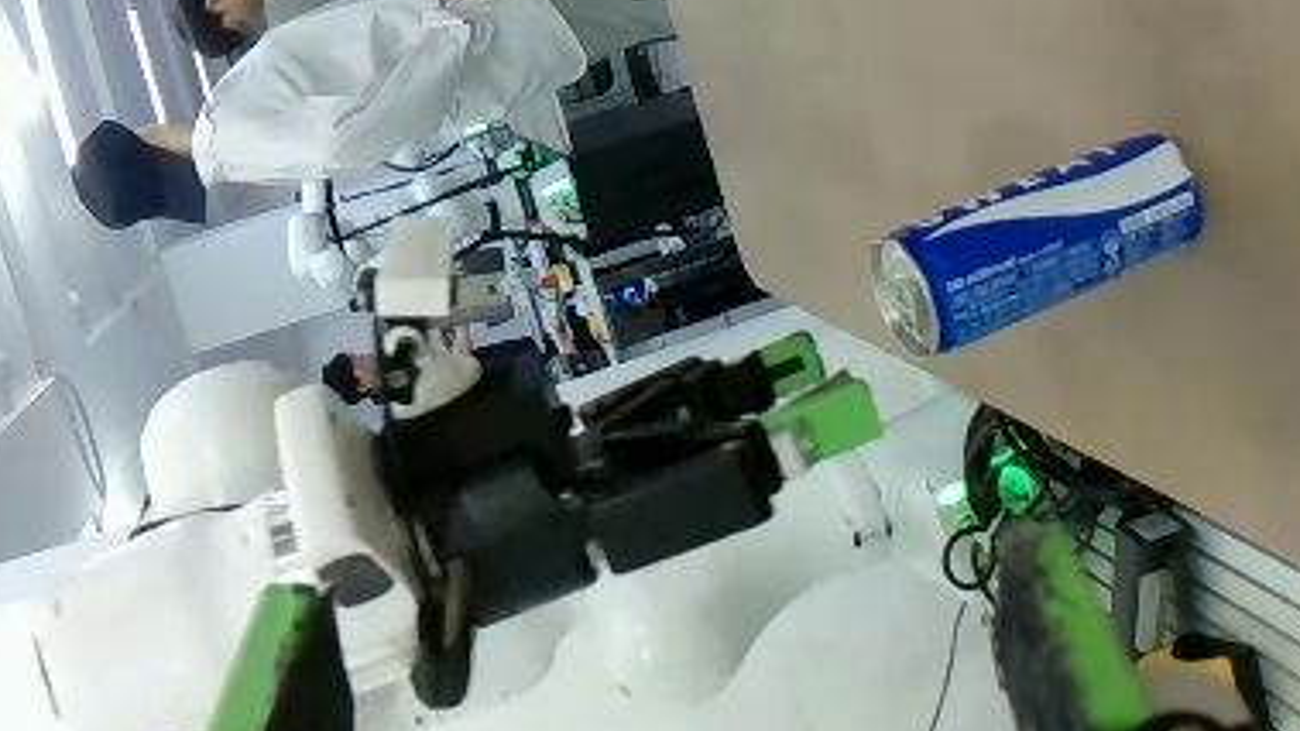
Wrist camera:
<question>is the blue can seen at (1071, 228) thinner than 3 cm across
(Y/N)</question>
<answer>N.</answer>
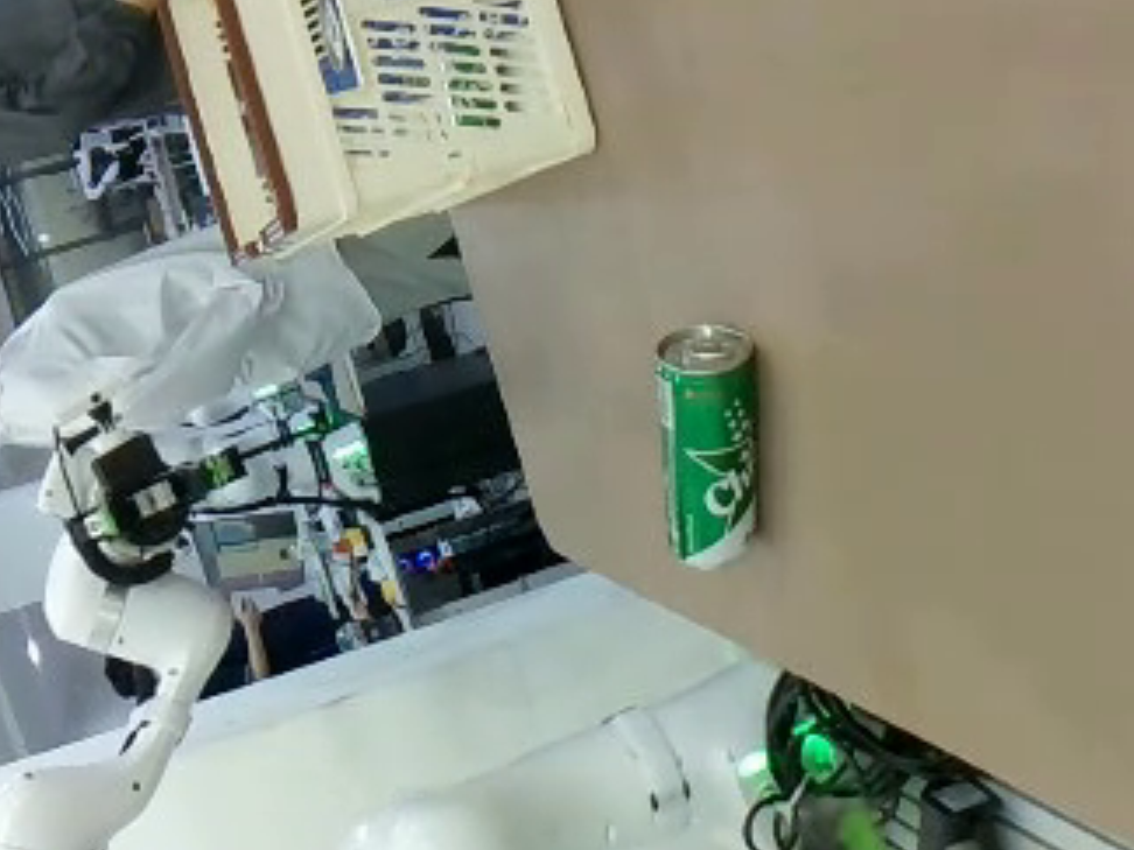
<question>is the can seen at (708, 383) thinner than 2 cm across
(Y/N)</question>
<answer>N.</answer>
